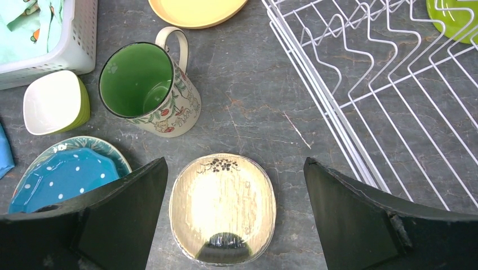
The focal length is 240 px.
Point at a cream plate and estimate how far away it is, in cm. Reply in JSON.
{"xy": [223, 199], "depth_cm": 35.1}
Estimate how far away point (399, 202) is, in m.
0.081
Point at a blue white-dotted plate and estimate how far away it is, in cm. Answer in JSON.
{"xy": [76, 170], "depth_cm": 37.6}
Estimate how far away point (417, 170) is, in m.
0.322
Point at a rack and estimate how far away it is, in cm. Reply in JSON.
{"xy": [387, 73], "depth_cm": 35.6}
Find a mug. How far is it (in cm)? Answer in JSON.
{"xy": [148, 92], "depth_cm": 38.7}
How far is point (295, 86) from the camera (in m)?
0.375
